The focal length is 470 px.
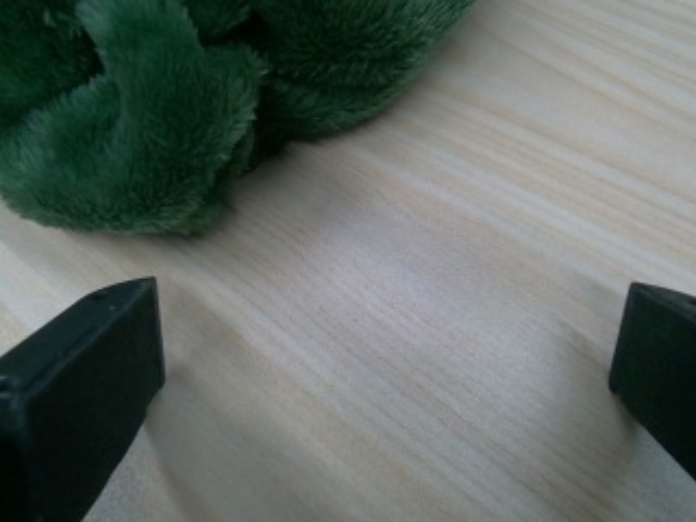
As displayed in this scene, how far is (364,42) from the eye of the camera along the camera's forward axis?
0.105 meters

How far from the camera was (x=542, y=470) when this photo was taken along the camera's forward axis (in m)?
0.092

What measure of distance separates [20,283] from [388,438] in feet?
0.297

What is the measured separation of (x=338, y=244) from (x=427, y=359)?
0.034 metres

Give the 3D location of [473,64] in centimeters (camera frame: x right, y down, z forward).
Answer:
(3.7, -5.9, 14.2)

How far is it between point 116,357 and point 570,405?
3.39 inches

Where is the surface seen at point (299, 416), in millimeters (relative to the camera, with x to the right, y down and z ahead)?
(-10, 32, 96)

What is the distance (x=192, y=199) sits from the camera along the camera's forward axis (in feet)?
0.311

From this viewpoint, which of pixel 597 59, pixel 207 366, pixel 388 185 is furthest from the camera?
pixel 597 59

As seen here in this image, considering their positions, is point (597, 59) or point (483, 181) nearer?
point (483, 181)

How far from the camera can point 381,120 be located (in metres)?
0.131

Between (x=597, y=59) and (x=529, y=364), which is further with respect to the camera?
(x=597, y=59)

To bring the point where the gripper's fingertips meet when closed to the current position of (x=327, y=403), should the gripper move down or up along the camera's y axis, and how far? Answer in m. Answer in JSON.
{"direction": "down", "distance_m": 0.021}

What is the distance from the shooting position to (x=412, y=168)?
12.4 centimetres

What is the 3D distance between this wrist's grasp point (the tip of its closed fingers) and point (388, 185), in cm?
3.0

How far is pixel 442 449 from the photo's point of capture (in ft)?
0.306

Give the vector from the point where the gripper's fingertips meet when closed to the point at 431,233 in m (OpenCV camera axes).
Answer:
(0.014, -0.015, 0.003)

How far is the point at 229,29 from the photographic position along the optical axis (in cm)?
9.2

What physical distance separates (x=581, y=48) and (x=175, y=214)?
130 mm

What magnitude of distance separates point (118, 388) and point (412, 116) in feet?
0.332

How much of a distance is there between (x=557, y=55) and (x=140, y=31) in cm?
12.1

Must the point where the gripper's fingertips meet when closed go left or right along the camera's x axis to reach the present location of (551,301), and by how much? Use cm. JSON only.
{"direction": "right", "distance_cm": 4.0}

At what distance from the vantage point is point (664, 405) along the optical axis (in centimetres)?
7.5

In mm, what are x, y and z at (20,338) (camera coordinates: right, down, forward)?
(-71, 17, 101)

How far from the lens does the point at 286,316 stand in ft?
0.345

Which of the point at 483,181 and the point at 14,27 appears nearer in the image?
the point at 14,27

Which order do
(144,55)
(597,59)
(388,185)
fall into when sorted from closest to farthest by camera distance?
(144,55) < (388,185) < (597,59)
